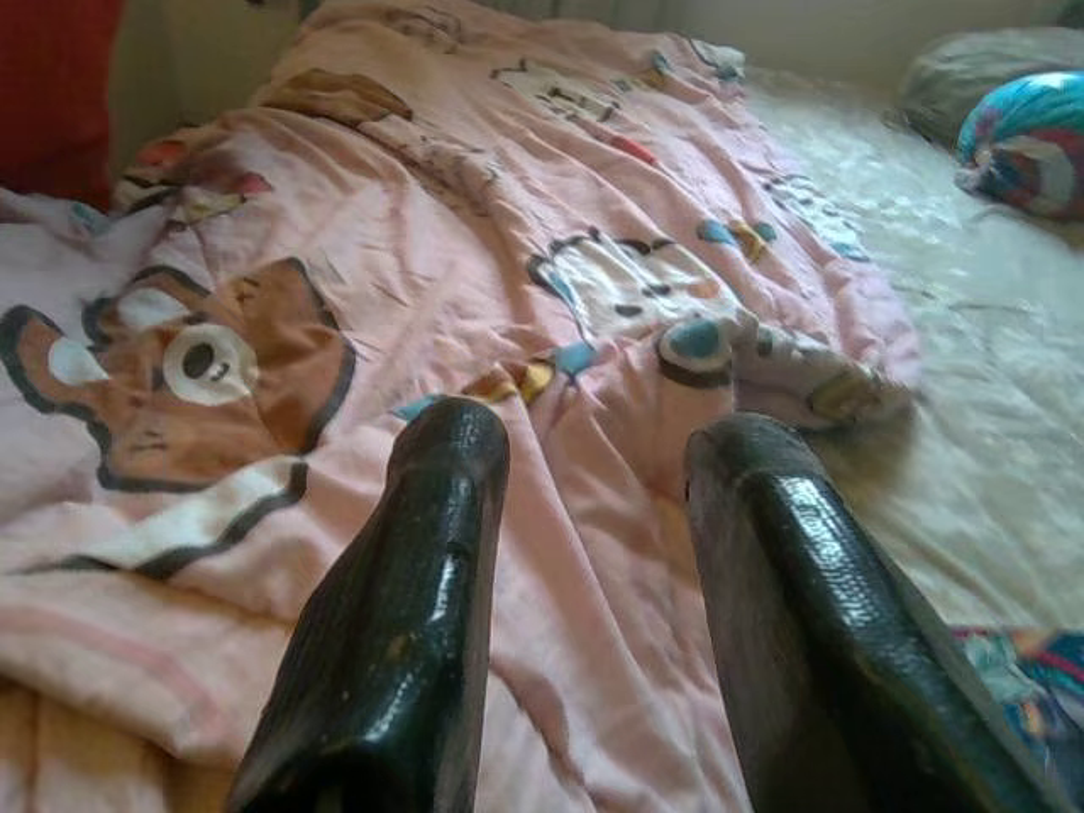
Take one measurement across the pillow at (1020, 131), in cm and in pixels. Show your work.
Physical size ≈ 17.8 cm
Opposite edges: (1020, 80), (1020, 207)
Apparent size = 207 − 80 = 127 px
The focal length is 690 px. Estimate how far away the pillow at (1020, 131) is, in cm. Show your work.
Distance = focal length × physical size ÷ apparent size = 690 × 17.8 ÷ 127 = 96.7 cm
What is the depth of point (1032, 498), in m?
0.49
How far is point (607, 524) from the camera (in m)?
0.34
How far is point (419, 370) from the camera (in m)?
0.43
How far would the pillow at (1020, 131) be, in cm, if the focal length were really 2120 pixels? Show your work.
Distance = focal length × physical size ÷ apparent size = 2120 × 17.8 ÷ 127 = 297.1 cm
